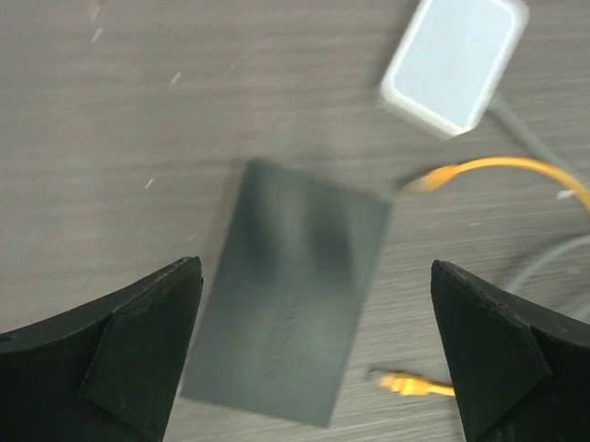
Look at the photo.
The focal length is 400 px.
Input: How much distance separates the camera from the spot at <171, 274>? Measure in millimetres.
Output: 126 mm or so.
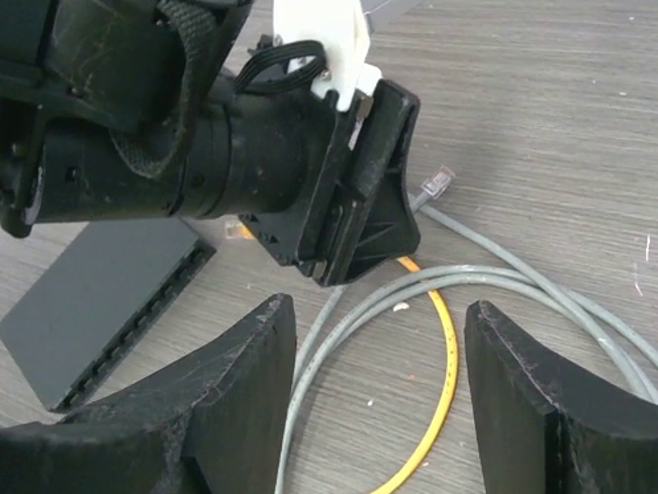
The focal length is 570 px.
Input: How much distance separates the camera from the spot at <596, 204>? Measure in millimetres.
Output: 339 mm or so.
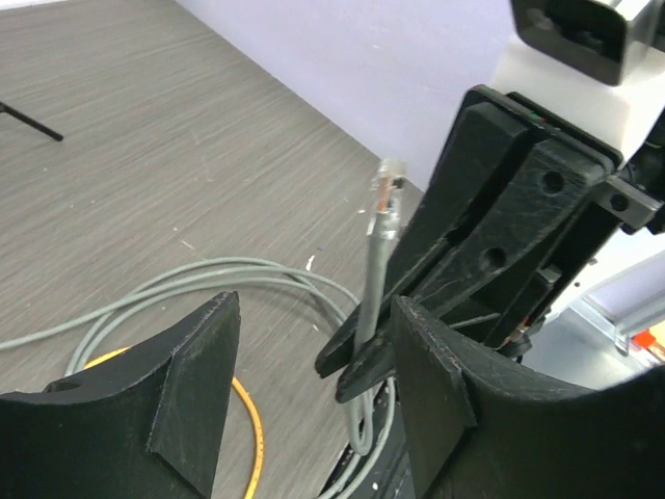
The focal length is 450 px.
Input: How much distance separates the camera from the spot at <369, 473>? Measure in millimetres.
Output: 429 mm or so.
